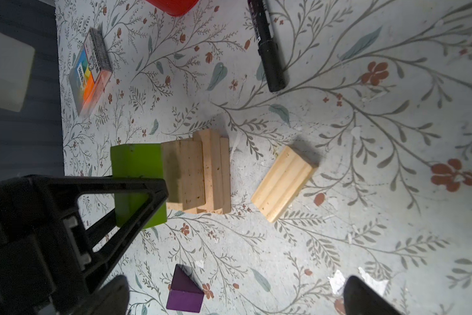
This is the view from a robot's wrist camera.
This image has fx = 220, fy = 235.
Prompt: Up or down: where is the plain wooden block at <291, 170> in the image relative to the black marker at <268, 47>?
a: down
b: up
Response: a

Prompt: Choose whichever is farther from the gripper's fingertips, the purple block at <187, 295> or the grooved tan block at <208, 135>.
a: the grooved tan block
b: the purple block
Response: b

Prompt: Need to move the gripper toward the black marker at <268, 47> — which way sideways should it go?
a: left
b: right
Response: b

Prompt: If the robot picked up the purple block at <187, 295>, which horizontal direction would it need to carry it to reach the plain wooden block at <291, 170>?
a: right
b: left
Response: a

